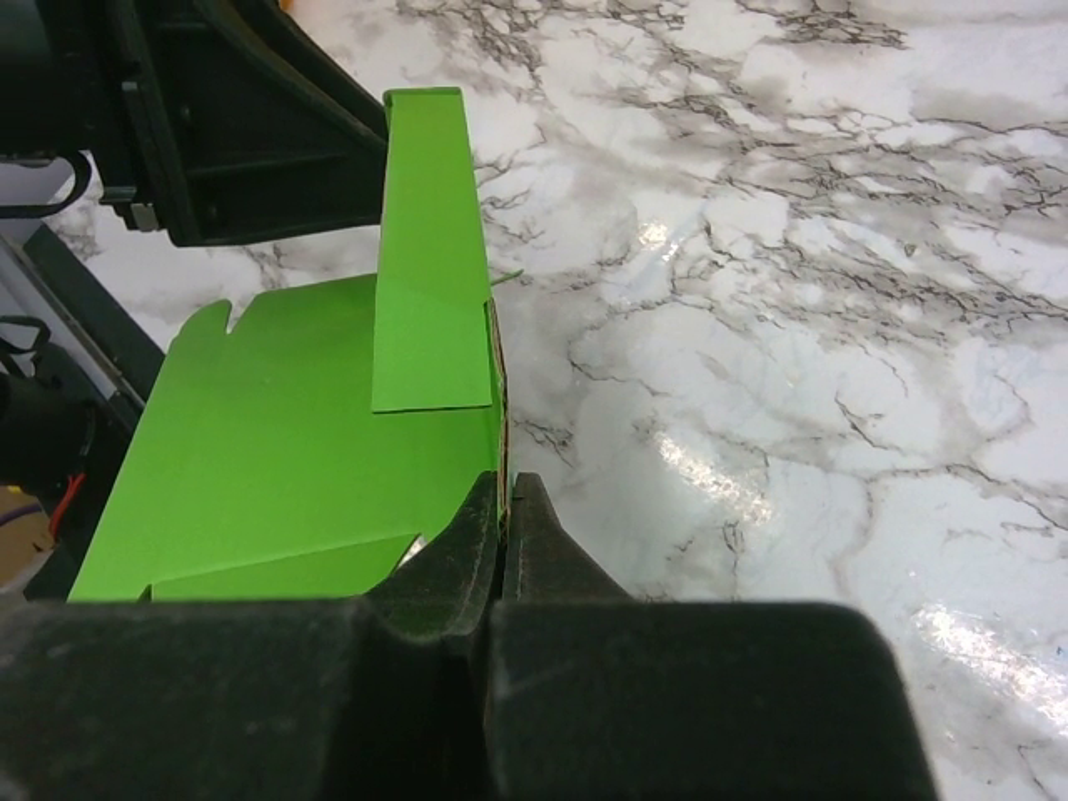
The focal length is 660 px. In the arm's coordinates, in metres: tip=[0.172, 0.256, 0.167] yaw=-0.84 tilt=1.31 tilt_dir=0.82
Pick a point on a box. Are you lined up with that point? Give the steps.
Box: at (312, 438)
Going straight down, the gripper lands at: (511, 490)
Offset right in the picture ≈ -0.085 m
Offset up in the picture ≈ 0.037 m
Picture right, in the arm's axes = (cos(yaw), sin(yaw)) = (cos(-0.84), sin(-0.84)) = (0.667, -0.745)
Picture up, in the arm's axes = (-sin(yaw), cos(yaw)) = (0.745, 0.667)
Move = offset right · picture right + offset up · picture up = -0.085 · (0.667, -0.745) + 0.037 · (0.745, 0.667) = (-0.029, 0.088) m
New position = tip + move = (0.172, 0.256) + (-0.029, 0.088) = (0.143, 0.344) m
Length of the move = √((-0.029)² + 0.088²) = 0.093 m
Lined up (within 0.02 m)? 0.093 ≥ 0.02, so no
